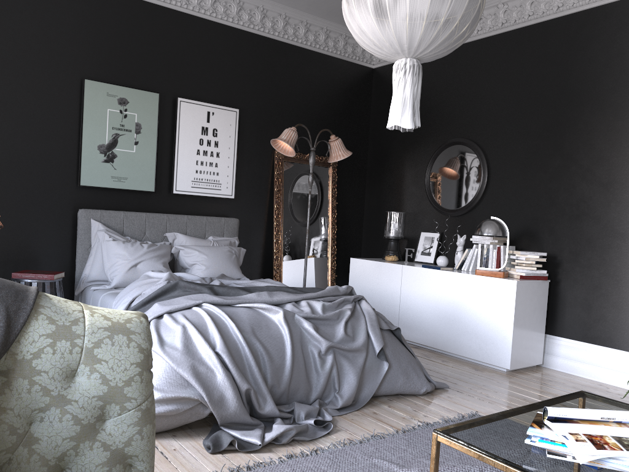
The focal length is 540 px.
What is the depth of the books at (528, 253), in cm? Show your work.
Endpoints: (510, 252), (547, 254)
Physical size: about 36.1 cm
Size in pixels = sqrt((547 - 510)^2 + (254 - 252)^2) = 37 px
Depth = focal length * physical size / size in pixels = 540 * 36.1 / 37 = 526.9 cm
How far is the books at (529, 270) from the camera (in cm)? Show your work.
Endpoints: (507, 269), (547, 274)
Physical size: about 40.6 cm
Size in pixels = sqrt((547 - 507)^2 + (274 - 269)^2) = 40 px
Depth = focal length * physical size / size in pixels = 540 * 40.6 / 40 = 548.1 cm
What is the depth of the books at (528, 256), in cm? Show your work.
Endpoints: (515, 254), (545, 255)
Physical size: about 29.7 cm
Size in pixels = sqrt((545 - 515)^2 + (255 - 254)^2) = 30 px
Depth = focal length * physical size / size in pixels = 540 * 29.7 / 30 = 534.6 cm
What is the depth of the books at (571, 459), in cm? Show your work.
Endpoints: (546, 453), (603, 467)
Physical size: about 20.4 cm
Size in pixels = sqrt((603 - 546)^2 + (467 - 453)^2) = 59 px
Depth = focal length * physical size / size in pixels = 540 * 20.4 / 59 = 186.7 cm
